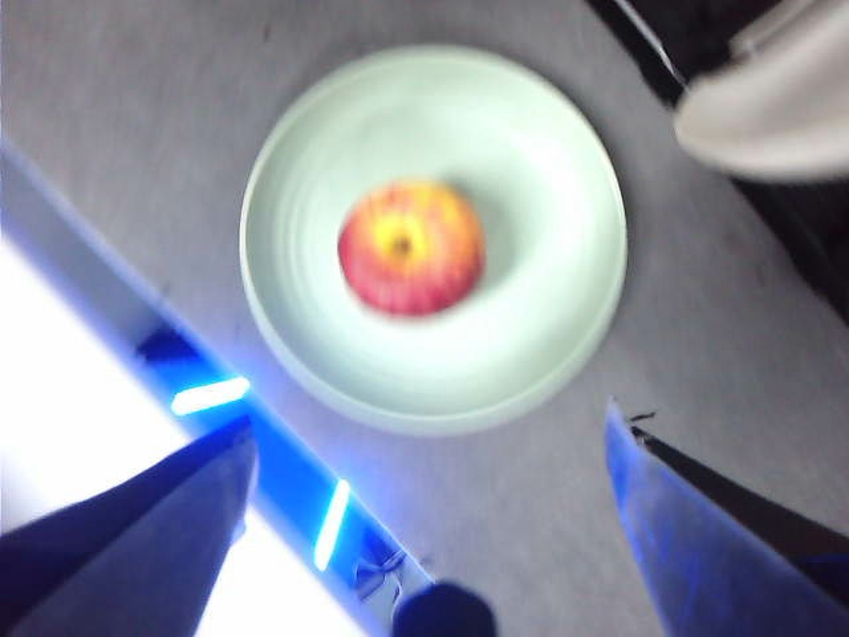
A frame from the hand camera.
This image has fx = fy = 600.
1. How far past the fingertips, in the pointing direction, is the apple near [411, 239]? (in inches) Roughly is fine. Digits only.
6
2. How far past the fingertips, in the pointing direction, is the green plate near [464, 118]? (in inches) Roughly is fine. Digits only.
9
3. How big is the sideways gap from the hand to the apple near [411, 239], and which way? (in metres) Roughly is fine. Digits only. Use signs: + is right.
-0.01
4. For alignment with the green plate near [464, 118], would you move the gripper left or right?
right
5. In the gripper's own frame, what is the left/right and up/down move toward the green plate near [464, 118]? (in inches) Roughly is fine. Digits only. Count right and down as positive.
[1, -2]
